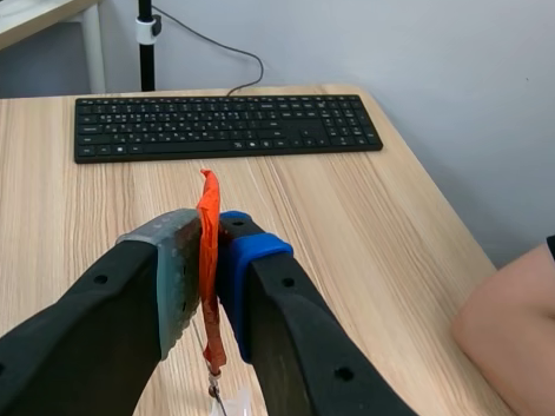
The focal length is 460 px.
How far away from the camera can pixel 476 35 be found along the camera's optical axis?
2.179 ft

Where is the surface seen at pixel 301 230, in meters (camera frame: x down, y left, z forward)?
(0.027, -0.027, 0.547)

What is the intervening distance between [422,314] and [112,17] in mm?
813

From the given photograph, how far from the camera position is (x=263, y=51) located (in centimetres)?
82.1

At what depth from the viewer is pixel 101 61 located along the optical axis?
985 millimetres

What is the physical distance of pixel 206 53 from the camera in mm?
871

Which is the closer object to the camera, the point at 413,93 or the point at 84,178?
the point at 84,178

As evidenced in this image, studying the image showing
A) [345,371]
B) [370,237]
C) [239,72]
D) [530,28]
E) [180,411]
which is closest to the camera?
[345,371]

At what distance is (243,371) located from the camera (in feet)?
1.370

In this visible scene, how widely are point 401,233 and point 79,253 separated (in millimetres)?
371

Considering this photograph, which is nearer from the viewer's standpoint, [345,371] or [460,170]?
[345,371]

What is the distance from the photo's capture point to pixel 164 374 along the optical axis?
1.322 feet

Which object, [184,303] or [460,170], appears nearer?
[184,303]

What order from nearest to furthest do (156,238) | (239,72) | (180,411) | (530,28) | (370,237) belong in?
1. (156,238)
2. (180,411)
3. (370,237)
4. (530,28)
5. (239,72)

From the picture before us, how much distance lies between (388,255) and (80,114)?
1.406ft

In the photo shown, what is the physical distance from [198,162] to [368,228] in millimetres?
230

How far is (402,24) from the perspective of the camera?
0.697 m

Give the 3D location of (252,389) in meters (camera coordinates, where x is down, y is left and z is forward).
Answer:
(0.163, 0.022, 0.408)

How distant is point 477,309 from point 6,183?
1.727 feet

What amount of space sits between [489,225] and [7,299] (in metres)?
0.758

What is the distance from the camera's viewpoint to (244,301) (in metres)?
0.106

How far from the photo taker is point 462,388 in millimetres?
443

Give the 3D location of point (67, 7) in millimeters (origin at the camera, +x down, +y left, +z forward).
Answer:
(-368, 384, 827)
